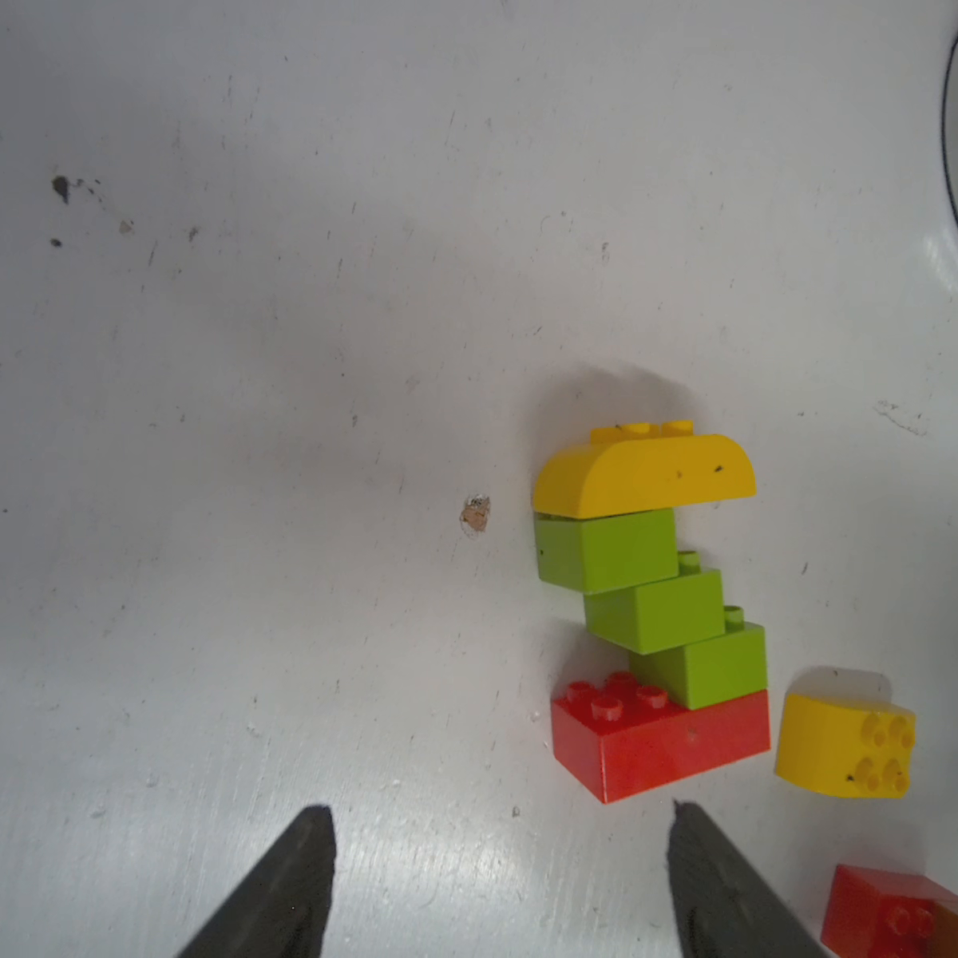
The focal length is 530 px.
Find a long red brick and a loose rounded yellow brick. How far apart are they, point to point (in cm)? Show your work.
Long red brick: pixel (658, 743), depth ≈ 16.2 cm
Loose rounded yellow brick: pixel (845, 748), depth ≈ 20.9 cm
Difference in the image plane ≈ 9.2 cm
Depth difference = 20.9 - 16.2 = 4.7 cm
Total distance = √(difference in the image plane² + depth difference²) = √(9.2² + 4.7²) = 10.3 cm
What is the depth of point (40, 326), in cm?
13.4
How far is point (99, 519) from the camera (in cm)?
13.9
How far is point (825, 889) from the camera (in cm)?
23.2
